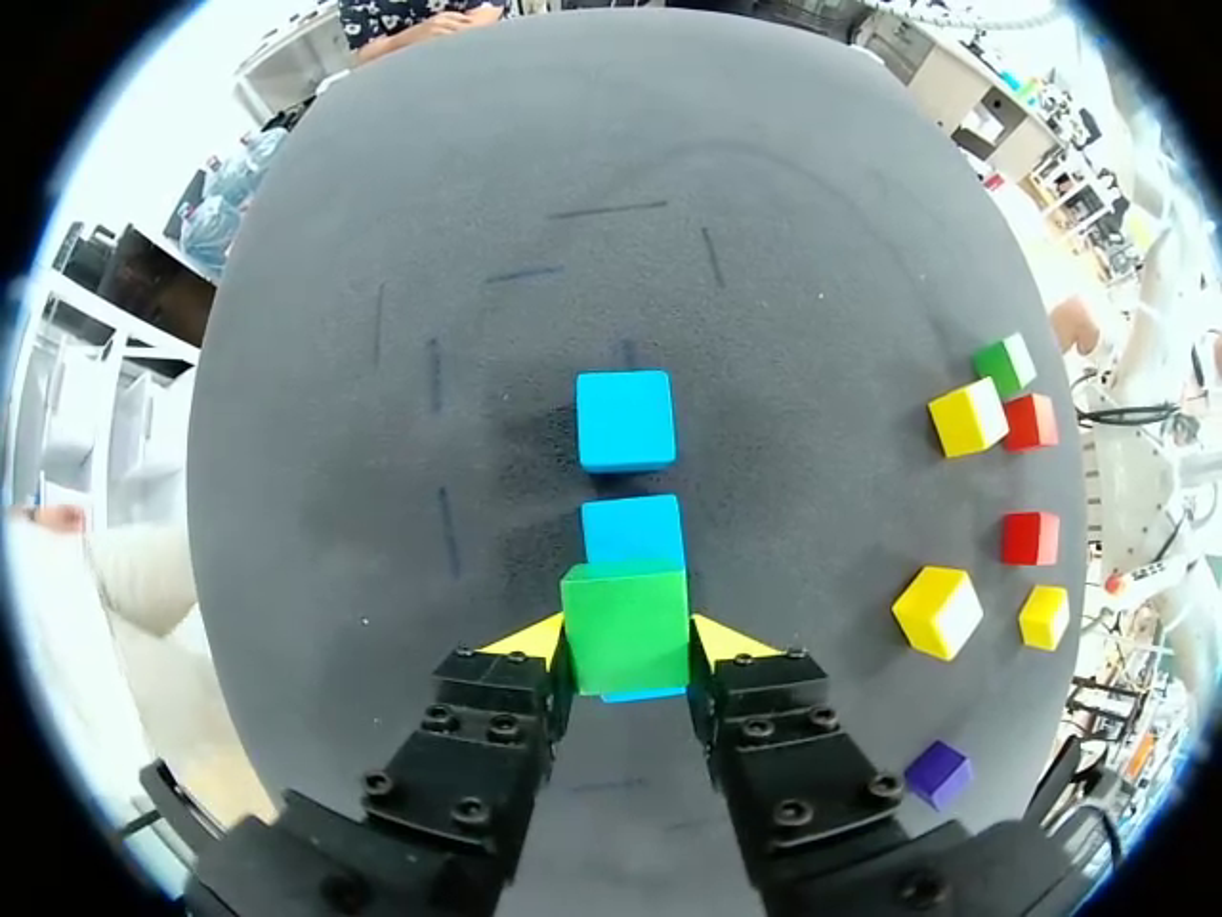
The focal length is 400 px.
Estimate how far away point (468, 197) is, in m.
0.169
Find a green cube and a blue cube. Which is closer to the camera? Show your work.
Green cube: at (625, 610), depth ≈ 9.3 cm
Blue cube: at (625, 415), depth ≈ 12.6 cm
Comparison: 9.3 < 12.6
Answer: green cube
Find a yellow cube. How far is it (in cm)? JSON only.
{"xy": [940, 612], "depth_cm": 12.3}
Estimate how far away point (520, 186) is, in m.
0.171
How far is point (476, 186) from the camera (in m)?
0.170
